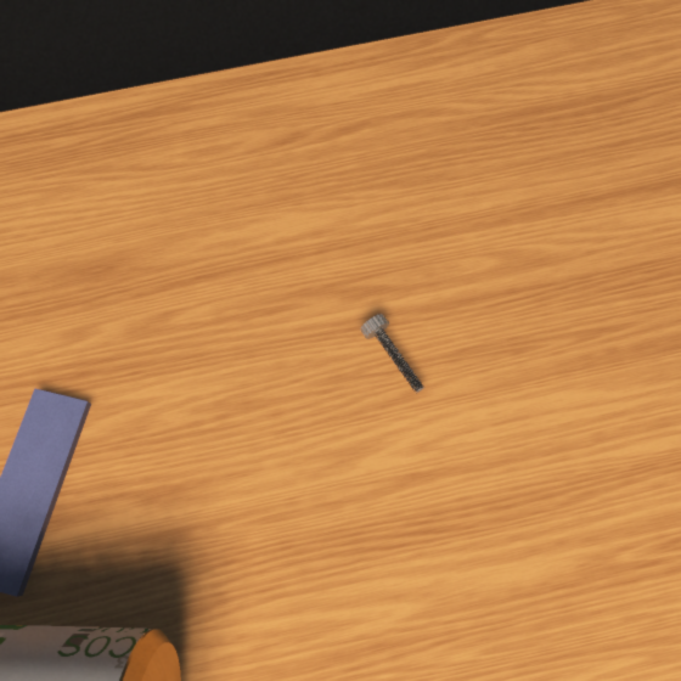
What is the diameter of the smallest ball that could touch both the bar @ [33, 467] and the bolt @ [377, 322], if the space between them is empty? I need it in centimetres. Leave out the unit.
11.7
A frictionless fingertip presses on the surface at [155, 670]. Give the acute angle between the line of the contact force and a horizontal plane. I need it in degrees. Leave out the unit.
0
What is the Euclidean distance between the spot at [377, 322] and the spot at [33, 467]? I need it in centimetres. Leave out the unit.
15.1
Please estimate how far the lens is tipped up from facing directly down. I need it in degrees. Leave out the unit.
17
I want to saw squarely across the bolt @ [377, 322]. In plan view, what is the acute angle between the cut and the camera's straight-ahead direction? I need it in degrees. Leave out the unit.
57
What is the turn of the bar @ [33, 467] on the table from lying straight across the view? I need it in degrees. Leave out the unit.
76
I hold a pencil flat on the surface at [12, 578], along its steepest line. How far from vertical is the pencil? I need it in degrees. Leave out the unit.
90
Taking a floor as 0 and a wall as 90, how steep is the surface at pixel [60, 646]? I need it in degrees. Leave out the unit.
66
